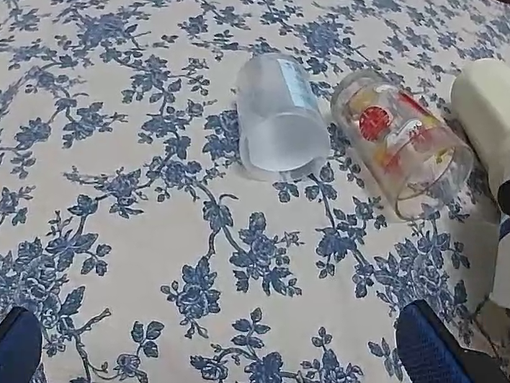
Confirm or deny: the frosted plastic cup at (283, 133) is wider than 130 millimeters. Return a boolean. false
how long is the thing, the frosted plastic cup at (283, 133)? about 89 millimeters
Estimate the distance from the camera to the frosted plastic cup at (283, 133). about 283 millimeters
